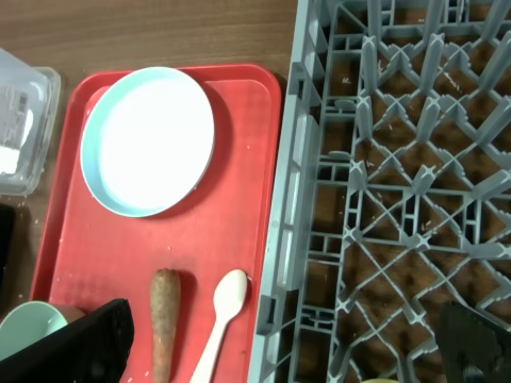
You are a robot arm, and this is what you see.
Suppose the left side of the image were blacked out. Would the plate at 149,131 be hidden?
yes
For someone looking through this camera's viewfinder, is the plate at 149,131 on their left or right?
left
